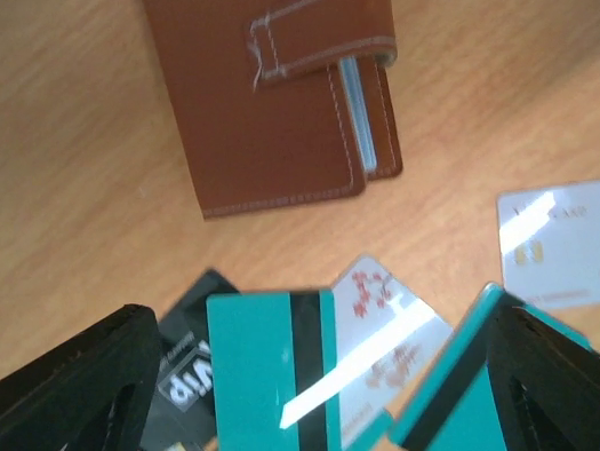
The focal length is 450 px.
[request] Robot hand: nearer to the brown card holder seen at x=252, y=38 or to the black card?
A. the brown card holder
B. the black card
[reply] A
